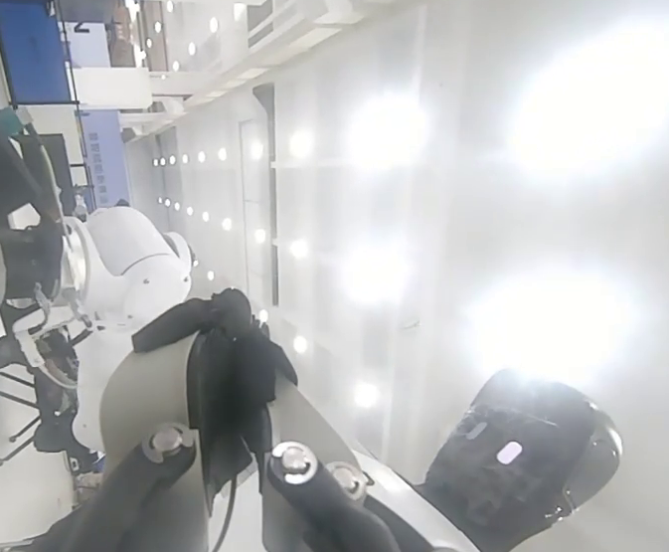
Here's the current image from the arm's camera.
Out of pixel (549, 12) and pixel (426, 4), which is closer in? Of pixel (549, 12) and pixel (426, 4), the one in front from the camera's view is pixel (549, 12).
Out of pixel (532, 82) and pixel (295, 64), which is closer in? Of pixel (532, 82) and pixel (295, 64), the one in front from the camera's view is pixel (532, 82).
Out of pixel (203, 61) and pixel (250, 426), which is closer in? Of pixel (203, 61) and pixel (250, 426), the one in front from the camera's view is pixel (250, 426).
Compute the depth of pixel (224, 138) in camera coordinates. The camera sees pixel (224, 138) at a depth of 6.64 m.
What is the Euclidean distance between pixel (250, 426) and pixel (426, 4)? As the crow flies, pixel (250, 426) to pixel (426, 4) is 3.99 m.
Find the distance between pixel (532, 82) and pixel (295, 64). The actual distance between pixel (532, 82) and pixel (295, 64) is close to 2.87 m.
